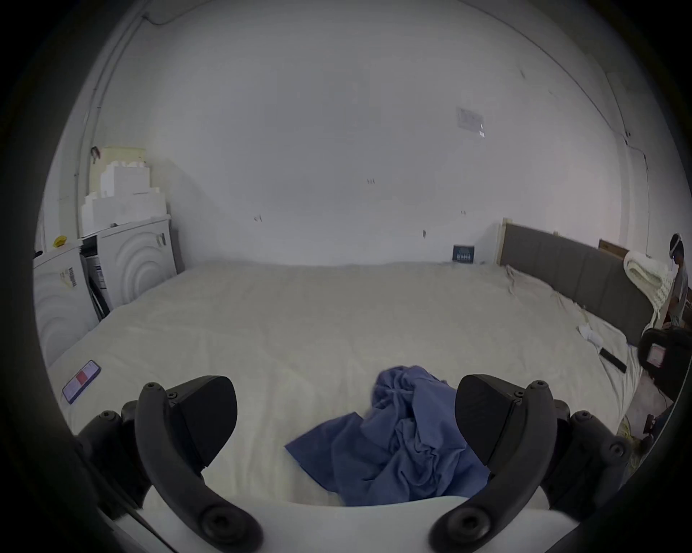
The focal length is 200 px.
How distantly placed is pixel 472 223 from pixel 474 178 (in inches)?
11.67

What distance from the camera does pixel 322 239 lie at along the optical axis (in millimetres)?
1140

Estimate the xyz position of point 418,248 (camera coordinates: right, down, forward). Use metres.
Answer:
(0.440, -0.174, 1.186)

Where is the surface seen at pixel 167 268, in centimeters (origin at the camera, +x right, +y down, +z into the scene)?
(-108.1, -5.5, 91.9)

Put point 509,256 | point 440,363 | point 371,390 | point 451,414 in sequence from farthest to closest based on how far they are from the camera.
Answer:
point 509,256, point 440,363, point 371,390, point 451,414

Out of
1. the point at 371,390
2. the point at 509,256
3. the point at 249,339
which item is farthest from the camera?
the point at 509,256

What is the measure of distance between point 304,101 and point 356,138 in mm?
383

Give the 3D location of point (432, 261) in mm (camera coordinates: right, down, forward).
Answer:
(530, -95, 1192)

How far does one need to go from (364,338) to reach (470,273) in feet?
2.595

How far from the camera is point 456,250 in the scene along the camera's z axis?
1.199 metres

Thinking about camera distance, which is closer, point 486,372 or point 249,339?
point 486,372

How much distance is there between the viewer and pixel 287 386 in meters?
0.341

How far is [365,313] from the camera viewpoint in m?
0.618

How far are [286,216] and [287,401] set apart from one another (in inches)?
38.79

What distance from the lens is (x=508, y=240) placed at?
1.034m

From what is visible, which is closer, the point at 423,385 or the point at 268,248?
the point at 423,385

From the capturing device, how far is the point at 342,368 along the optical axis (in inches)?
15.64

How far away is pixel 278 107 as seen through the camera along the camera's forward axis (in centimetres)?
85.2

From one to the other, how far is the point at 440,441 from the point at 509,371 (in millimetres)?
328

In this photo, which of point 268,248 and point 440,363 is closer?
point 440,363

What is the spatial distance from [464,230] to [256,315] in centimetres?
126.1

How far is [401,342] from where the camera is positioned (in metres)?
0.478

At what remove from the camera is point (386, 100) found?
34.18 inches
